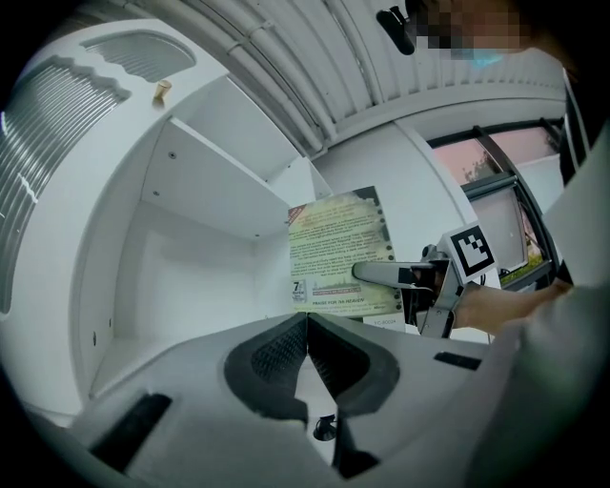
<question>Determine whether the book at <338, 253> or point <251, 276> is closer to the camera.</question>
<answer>The book at <338, 253></answer>
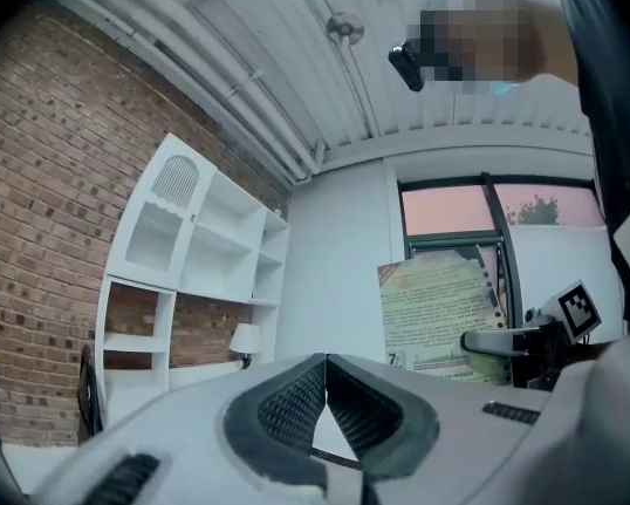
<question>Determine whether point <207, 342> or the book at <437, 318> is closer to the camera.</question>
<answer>The book at <437, 318></answer>
